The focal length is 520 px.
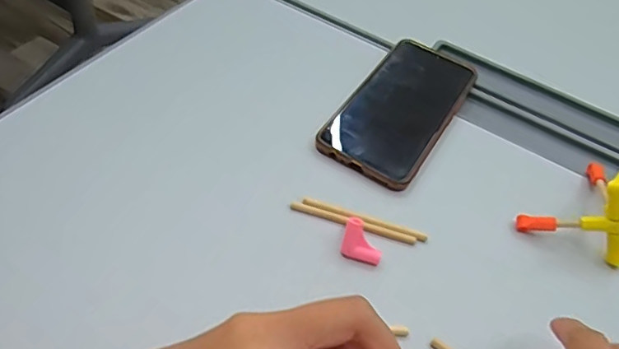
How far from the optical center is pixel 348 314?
220 mm

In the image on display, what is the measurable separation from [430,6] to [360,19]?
102mm

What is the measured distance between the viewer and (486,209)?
0.372 meters

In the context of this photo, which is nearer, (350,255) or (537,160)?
(350,255)

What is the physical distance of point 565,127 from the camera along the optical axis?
450mm

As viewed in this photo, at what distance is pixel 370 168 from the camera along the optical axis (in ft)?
1.221

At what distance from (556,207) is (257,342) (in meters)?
0.271

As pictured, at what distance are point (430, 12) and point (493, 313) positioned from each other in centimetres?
44.4

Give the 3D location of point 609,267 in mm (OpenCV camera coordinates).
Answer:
(201, 63, 351)

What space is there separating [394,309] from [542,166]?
18.6 cm

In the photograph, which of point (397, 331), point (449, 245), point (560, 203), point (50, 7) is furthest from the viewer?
point (50, 7)

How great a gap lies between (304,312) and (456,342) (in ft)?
0.434

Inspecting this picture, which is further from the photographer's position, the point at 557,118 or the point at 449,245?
the point at 557,118

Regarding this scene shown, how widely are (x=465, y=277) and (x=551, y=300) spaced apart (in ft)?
0.179

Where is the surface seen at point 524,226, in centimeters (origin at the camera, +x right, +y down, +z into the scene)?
(14.7, 3.6, 35.8)

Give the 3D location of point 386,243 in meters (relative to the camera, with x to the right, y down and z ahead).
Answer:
(0.050, 0.044, 0.338)

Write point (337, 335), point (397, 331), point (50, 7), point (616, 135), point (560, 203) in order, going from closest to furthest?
1. point (337, 335)
2. point (397, 331)
3. point (560, 203)
4. point (616, 135)
5. point (50, 7)

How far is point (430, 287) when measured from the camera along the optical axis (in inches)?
12.91

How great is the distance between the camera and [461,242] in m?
0.352

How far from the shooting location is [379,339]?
0.739 feet

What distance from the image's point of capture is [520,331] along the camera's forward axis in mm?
316

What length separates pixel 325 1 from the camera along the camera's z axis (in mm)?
608

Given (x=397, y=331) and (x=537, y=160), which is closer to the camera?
(x=397, y=331)
